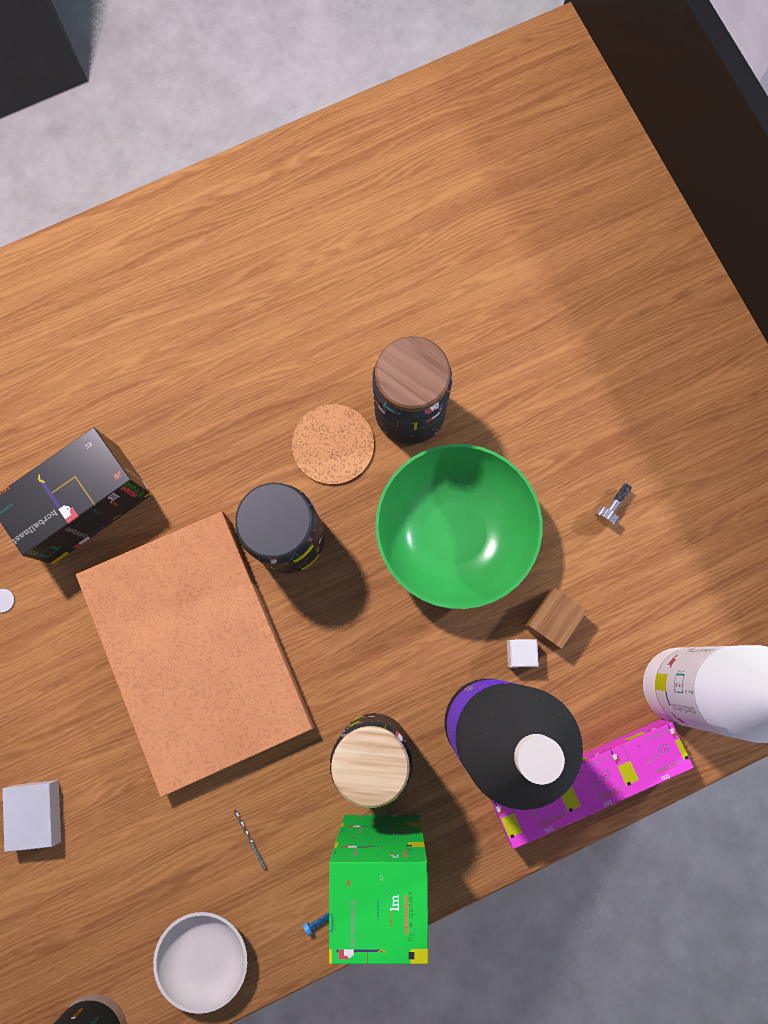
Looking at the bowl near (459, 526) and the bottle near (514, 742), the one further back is the bowl.
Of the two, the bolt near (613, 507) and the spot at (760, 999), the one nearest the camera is the bolt near (613, 507).
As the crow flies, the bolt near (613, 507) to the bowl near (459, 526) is 15.8 cm.
